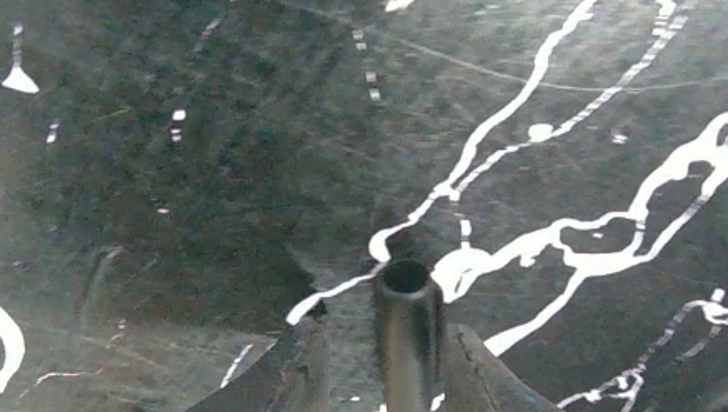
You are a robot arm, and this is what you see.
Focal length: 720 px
Input: Which object lies further away from the lens, the small dark hollow tube located at (407, 327) or the surface at (470, 366)?
Output: the small dark hollow tube located at (407, 327)
Input: What is the depth value of the surface at (85, 155)? Round it.
Output: 11cm
Input: Find the distance between the surface at (199, 232) and the camera. Round it.
Output: 13cm
